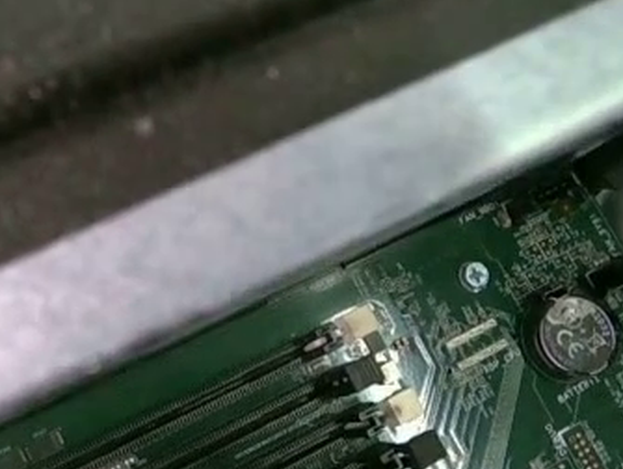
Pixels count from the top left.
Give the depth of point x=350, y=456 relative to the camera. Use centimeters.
~17.6 centimeters
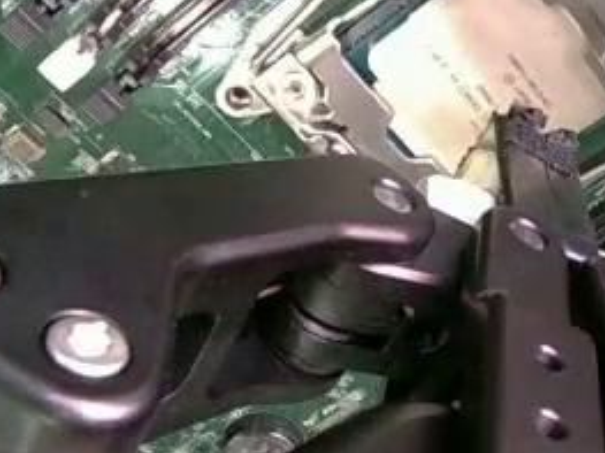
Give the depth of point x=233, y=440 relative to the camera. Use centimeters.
~24.8 centimeters
